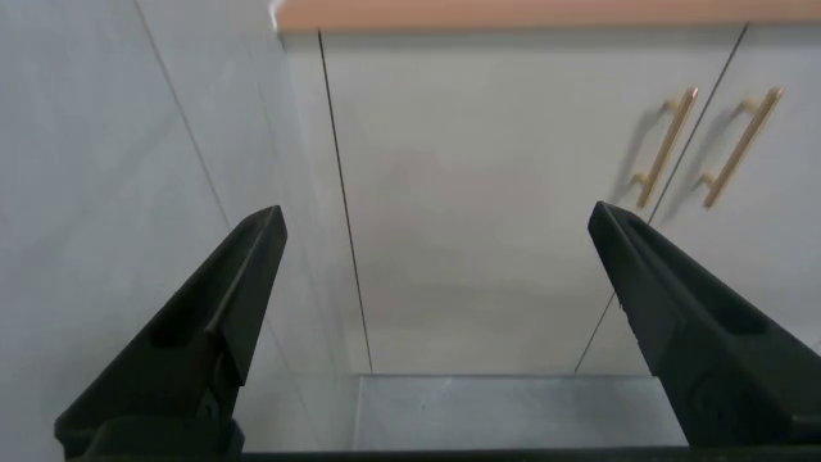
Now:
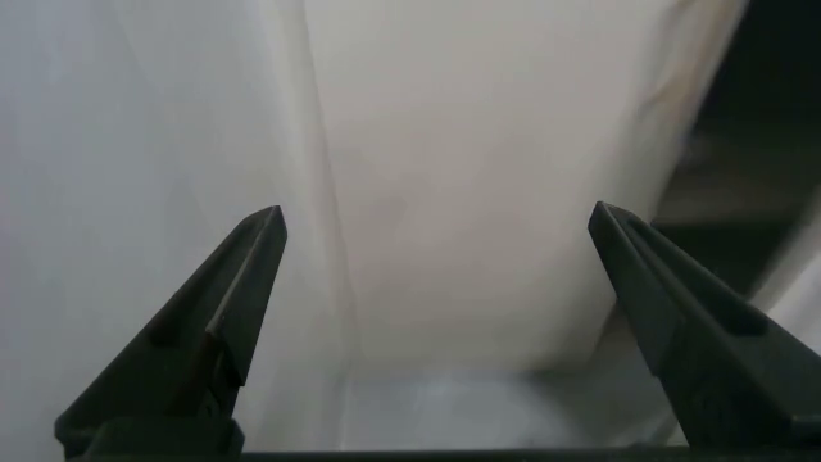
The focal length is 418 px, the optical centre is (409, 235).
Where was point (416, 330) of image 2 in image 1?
[424, 347]
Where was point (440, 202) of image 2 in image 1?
[447, 256]
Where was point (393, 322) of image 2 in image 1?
[405, 341]
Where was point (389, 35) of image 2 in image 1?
[408, 144]
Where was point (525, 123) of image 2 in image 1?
[519, 205]
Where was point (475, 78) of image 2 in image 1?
[477, 174]
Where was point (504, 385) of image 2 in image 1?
[501, 389]
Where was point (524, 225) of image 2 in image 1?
[518, 273]
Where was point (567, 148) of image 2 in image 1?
[554, 221]
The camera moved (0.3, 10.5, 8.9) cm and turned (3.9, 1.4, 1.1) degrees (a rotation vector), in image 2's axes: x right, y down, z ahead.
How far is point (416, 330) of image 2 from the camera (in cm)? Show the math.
In image 1: (424, 347)
Lens distortion: small
Corrected for the turn = (424, 347) rotated by (-3.9, -1.4, -1.1) degrees = (416, 378)
Parallax in y = 378 − 330 = 48 px
Pixels from centre = 378 − 235 = 143 px
Depth = (focal length × move down − pixels from centre × move ahead) / parallax = (418 × 10.5 − 143 × 8.9) / 48 = (4389 − 1272.7) / 48 = 3116.3 / 48 = 64.9 cm
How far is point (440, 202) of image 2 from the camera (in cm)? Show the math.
In image 1: (447, 256)
Lens distortion: small
Corrected for the turn = (447, 256) rotated by (-3.9, -1.4, -1.1) degrees = (438, 284)
Parallax in y = 284 − 202 = 82 px
Pixels from centre = 284 − 235 = 49 px
Depth = (focal length × move down − pixels from centre × move ahead) / parallax = (418 × 10.5 − 49 × 8.9) / 82 = (4389 − 436.1) / 82 = 3952.9 / 82 = 48.2 cm
